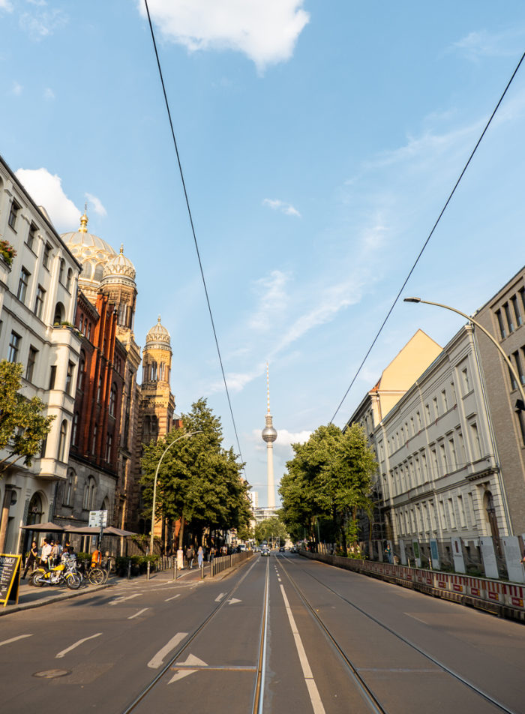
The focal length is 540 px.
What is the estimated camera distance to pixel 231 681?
23.2ft

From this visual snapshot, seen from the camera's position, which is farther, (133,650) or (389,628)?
(389,628)

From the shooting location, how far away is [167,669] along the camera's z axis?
7.70 metres

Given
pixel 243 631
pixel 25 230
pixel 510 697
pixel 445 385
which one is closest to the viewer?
pixel 510 697

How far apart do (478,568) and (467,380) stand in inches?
509

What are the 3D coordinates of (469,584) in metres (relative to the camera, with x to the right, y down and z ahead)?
(6.80, 7.50, 17.66)

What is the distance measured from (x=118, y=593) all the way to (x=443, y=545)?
23.7 metres

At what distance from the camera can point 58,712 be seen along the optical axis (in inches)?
226

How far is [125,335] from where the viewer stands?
59031 millimetres

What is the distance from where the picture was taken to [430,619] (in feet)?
45.1

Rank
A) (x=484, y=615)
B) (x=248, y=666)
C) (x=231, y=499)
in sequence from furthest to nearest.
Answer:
1. (x=231, y=499)
2. (x=484, y=615)
3. (x=248, y=666)

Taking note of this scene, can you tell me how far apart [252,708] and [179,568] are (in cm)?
3971

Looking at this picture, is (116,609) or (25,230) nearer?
(116,609)

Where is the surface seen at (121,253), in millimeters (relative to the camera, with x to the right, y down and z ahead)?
(-18440, -13548, 69938)

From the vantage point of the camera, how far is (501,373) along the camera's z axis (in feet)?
95.9

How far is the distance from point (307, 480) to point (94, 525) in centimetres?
3588

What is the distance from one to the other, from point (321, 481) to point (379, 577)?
857 inches

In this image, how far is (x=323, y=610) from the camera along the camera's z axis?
1529 cm

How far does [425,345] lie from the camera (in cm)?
6022

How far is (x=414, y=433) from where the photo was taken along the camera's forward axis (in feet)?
151

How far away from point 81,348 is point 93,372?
7.94 ft

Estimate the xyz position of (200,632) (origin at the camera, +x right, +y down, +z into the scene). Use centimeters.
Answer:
(-129, 575, 1118)

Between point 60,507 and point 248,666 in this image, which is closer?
point 248,666
